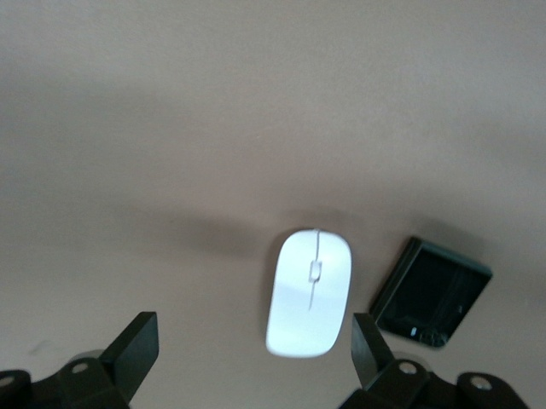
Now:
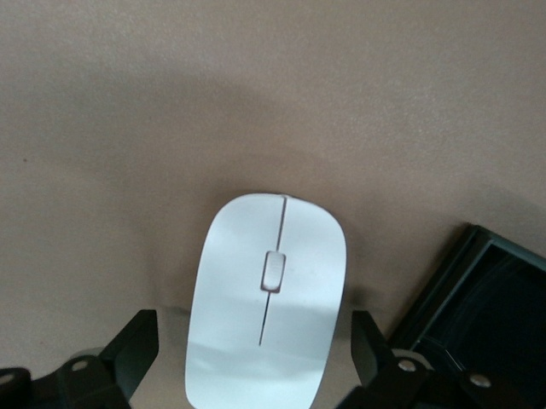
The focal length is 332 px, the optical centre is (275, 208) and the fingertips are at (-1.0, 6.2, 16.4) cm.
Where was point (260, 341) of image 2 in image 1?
[309, 308]
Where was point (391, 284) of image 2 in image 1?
[371, 273]
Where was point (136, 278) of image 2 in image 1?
[236, 283]
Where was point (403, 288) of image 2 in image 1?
[378, 275]
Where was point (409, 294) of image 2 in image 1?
[381, 278]
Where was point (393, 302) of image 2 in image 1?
[373, 284]
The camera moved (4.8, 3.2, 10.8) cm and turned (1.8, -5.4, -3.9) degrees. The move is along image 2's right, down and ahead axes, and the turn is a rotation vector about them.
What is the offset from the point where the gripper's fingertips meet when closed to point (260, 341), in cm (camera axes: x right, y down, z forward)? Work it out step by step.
Same point in image 1: (309, 308)
Lens distortion: small
Corrected for the turn = (309, 308) rotated by (-1.8, 5.4, 3.9) degrees = (334, 324)
Shift in x = 334 − 260 = 74 px
Pixels from centre = 334 − 275 = 59 px
Depth = (focal length × move right − pixels from centre × move ahead) / shift = (332 × 4.8 − 59 × 10.8) / 74 = (1593.6 − 637.2) / 74 = 956.4 / 74 = 12.9 cm
Right of the camera = (x − centre x) × depth / focal length = (260 − 275) × 12.9 / 332 = -0.6 cm
Down from the camera = (y − centre y) × depth / focal length = (341 − 208) × 12.9 / 332 = 5.2 cm
From the fingertips = (right, down, depth) − fingertips = (-0.6, 5.2, 12.9) − (-1.0, 6.2, 16.4) = (0.4, -1.0, -3.5) cm
Between the fingers? maybe
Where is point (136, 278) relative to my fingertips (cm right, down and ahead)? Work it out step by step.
Same point in image 1: (236, 283)
Lens distortion: small
Corrected for the turn = (236, 283) rotated by (-1.8, 5.4, 3.9) degrees = (262, 292)
Shift in x = 262 − 136 = 126 px
Pixels from centre = 262 − 275 = -13 px
Depth = (focal length × move right − pixels from centre × move ahead) / shift = (332 × 4.8 − (-13) × 10.8) / 126 = (1593.6 − (-140.4)) / 126 = 1734 / 126 = 13.8 cm
Right of the camera = (x − centre x) × depth / focal length = (136 − 275) × 13.8 / 332 = -5.8 cm
Down from the camera = (y − centre y) × depth / focal length = (278 − 208) × 13.8 / 332 = 2.9 cm
From the fingertips = (right, down, depth) − fingertips = (-5.8, 2.9, 13.8) − (-1.0, 6.2, 16.4) = (-4.8, -3.3, -2.6) cm
Between the fingers? no
